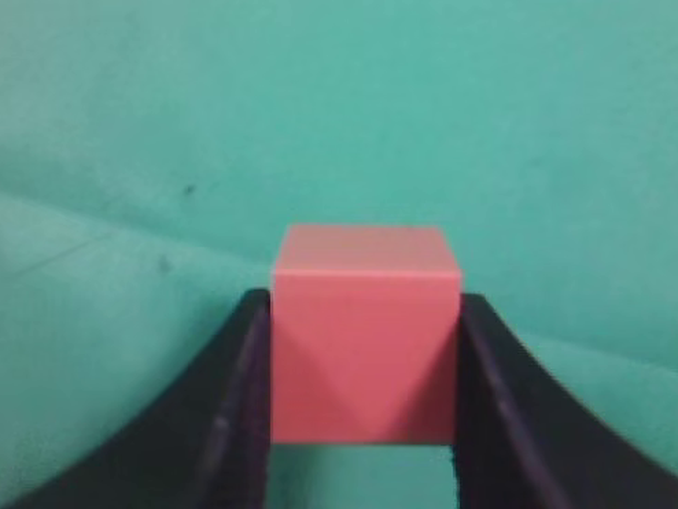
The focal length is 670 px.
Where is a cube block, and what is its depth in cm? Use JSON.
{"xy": [365, 297], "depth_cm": 10.3}
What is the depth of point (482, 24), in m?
0.206
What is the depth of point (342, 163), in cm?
20.2
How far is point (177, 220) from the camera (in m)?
0.199
